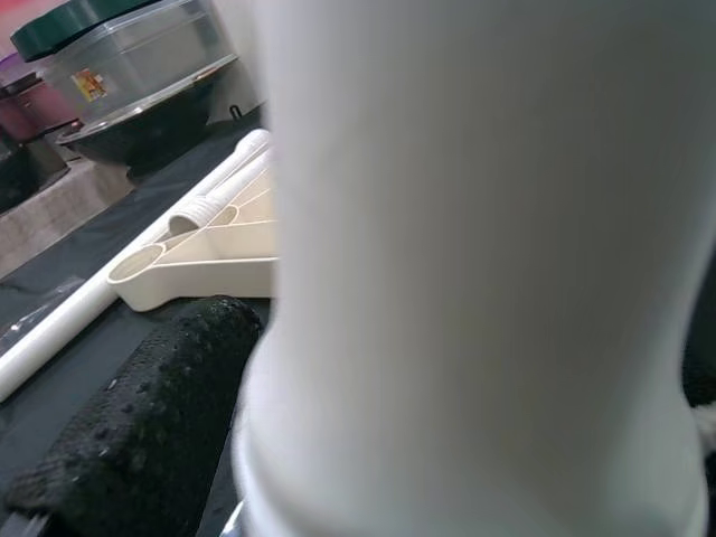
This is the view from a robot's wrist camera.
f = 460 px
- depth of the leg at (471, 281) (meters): 0.082
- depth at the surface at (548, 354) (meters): 0.072
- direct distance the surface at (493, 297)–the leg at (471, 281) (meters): 0.005
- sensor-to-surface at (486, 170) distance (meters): 0.085
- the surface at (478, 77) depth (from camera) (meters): 0.086
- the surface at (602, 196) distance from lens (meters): 0.077
